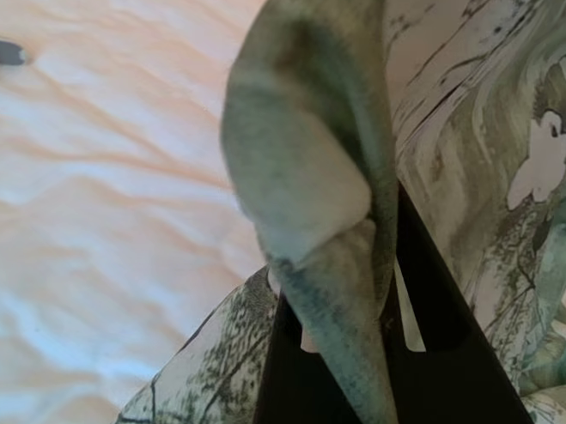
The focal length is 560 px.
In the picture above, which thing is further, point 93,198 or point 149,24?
point 149,24

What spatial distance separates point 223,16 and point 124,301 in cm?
35.5

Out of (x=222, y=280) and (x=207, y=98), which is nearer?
(x=222, y=280)

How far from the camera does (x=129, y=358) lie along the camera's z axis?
1.214ft

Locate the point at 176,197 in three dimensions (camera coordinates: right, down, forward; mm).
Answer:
(-85, -12, 451)

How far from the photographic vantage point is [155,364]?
0.372 metres

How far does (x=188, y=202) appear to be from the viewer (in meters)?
0.452

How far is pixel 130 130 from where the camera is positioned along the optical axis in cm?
48.0

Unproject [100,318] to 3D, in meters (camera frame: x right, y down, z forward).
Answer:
(-0.123, 0.072, 0.380)

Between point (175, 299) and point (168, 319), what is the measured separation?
0.055ft

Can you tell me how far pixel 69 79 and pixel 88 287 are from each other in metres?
0.210

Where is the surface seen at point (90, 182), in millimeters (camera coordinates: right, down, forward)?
(-151, -24, 441)

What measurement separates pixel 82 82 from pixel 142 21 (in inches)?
4.36

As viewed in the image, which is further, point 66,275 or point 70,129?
point 70,129

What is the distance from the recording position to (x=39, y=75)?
49.4cm

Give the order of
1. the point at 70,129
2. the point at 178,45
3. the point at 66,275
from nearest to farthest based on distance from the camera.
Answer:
the point at 66,275
the point at 70,129
the point at 178,45

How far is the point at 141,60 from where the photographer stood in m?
0.534

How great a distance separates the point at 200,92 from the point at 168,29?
9.4 cm

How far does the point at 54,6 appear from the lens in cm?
55.2

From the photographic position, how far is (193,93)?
525 millimetres

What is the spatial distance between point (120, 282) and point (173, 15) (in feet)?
1.046

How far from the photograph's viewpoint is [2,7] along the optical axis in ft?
1.751

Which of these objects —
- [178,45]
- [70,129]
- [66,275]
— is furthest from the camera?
[178,45]
